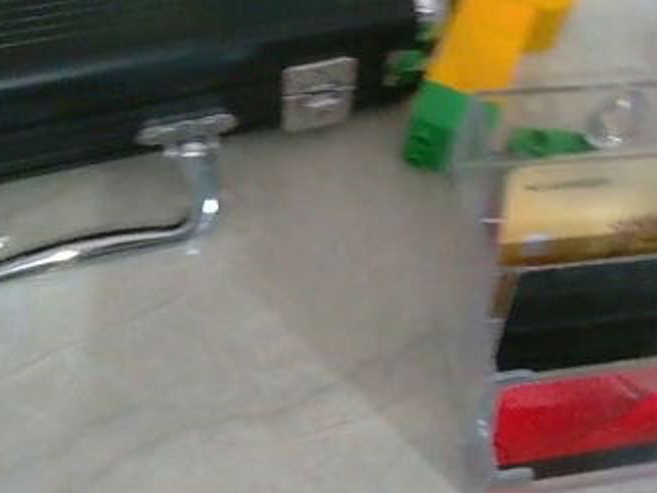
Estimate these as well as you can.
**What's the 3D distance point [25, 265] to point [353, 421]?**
13cm.

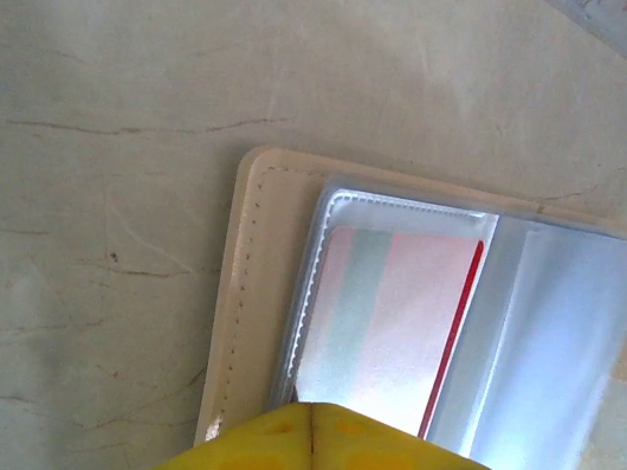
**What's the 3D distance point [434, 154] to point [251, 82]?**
5cm.

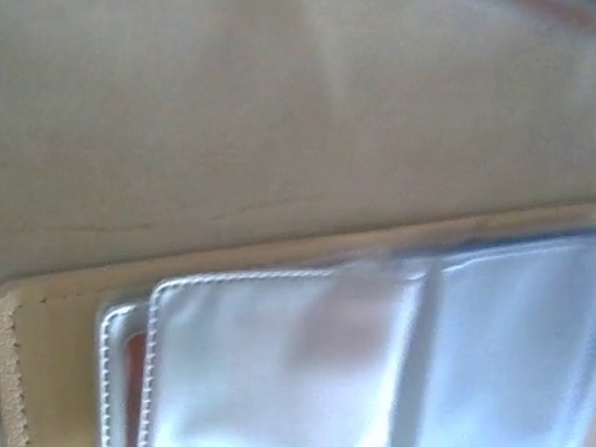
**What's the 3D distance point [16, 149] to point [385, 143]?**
7cm.

